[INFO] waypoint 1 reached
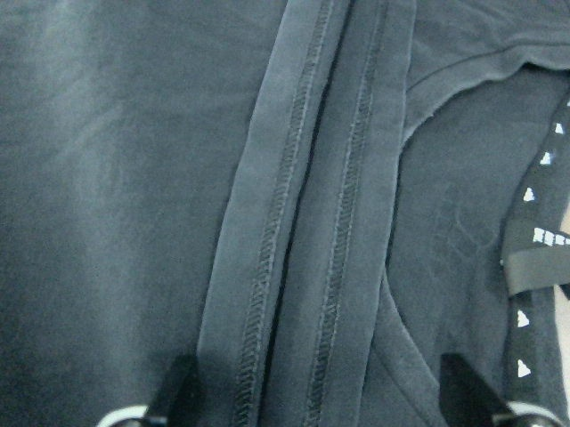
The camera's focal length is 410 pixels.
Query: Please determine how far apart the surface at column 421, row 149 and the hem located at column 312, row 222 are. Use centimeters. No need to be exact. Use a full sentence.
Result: The segment joining the surface at column 421, row 149 and the hem located at column 312, row 222 has a length of 7 centimetres.
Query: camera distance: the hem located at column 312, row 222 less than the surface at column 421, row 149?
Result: Yes.
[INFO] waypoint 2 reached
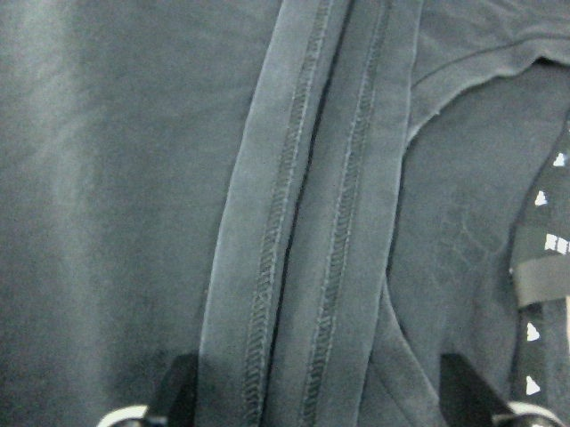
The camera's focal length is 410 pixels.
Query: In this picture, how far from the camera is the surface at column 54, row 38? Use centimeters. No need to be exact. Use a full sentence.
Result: The surface at column 54, row 38 has a depth from the camera of 17 centimetres.
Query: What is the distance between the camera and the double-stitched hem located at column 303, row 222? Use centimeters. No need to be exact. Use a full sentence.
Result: Measured from the camera, the double-stitched hem located at column 303, row 222 is 16 centimetres away.
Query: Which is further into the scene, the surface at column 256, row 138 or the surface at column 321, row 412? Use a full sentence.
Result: From the camera's viewpoint, the farther of the surface at column 256, row 138 and the surface at column 321, row 412 is the surface at column 256, row 138.
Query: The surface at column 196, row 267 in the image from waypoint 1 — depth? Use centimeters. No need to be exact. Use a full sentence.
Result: The picture puts the surface at column 196, row 267 in the image from waypoint 1 at a depth of 16 centimetres.
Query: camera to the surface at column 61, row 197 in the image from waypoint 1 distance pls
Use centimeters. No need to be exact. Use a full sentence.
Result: From the lens, the surface at column 61, row 197 in the image from waypoint 1 is about 16 centimetres away.
